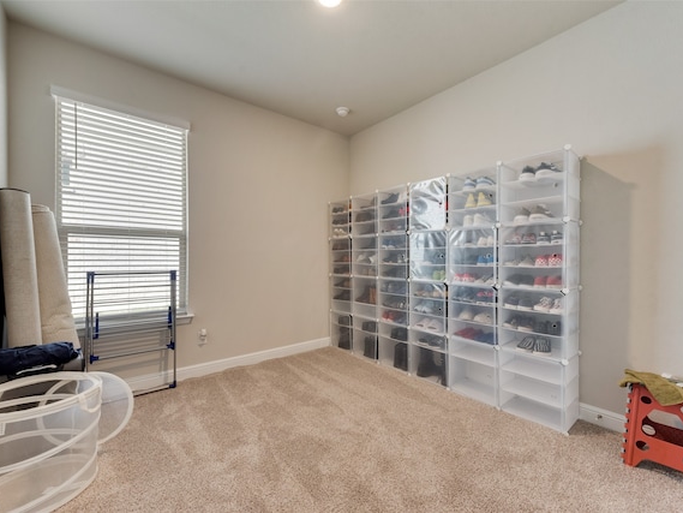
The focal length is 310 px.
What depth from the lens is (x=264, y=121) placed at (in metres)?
3.29

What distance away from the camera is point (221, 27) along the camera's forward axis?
7.03 ft

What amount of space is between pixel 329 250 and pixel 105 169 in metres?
2.28

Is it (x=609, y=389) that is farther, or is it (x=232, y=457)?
(x=609, y=389)

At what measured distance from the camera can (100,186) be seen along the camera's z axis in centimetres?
242

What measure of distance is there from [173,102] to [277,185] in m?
1.18

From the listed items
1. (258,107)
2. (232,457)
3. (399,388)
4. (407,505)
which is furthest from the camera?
(258,107)

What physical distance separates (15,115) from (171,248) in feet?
4.25

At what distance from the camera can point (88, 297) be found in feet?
7.61

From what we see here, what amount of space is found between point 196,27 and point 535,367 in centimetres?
334

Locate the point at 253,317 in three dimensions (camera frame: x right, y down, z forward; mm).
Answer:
(-901, 629, 3211)

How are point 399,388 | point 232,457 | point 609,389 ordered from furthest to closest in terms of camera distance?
point 399,388 → point 609,389 → point 232,457

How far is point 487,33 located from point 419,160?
118 centimetres

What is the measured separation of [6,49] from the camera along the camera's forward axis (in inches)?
80.7

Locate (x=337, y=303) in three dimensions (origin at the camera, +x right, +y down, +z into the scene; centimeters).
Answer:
(-4, 56, 377)

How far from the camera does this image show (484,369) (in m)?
2.64

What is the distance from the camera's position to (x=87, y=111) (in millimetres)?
2371

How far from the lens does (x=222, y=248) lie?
3.00 m

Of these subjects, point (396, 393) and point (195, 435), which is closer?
point (195, 435)

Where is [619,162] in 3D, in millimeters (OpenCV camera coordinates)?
(1775, -597, 2007)

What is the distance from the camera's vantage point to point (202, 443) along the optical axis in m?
1.84

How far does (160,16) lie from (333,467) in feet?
9.64

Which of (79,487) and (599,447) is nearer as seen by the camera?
(79,487)
